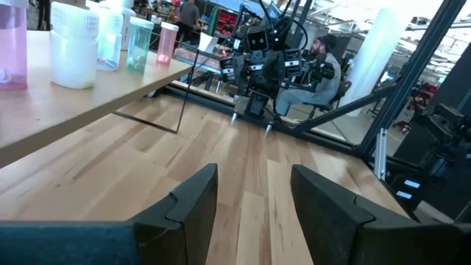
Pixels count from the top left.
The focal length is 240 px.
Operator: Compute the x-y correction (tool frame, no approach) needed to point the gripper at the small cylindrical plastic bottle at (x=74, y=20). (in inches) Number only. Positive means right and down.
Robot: (-5.2, -3.0)
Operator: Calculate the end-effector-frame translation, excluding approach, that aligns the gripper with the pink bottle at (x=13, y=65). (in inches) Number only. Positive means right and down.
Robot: (-6.6, -1.7)
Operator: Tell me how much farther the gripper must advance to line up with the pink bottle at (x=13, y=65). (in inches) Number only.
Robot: 3.0
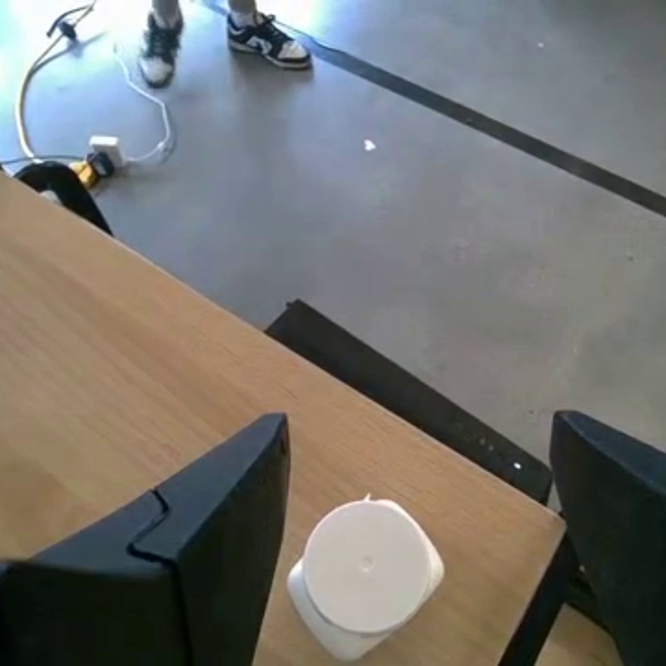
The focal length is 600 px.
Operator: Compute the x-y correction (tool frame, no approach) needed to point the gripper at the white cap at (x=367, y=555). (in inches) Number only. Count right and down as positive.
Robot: (-0.5, 2.8)
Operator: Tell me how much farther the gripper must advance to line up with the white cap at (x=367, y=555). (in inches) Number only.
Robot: 2.0
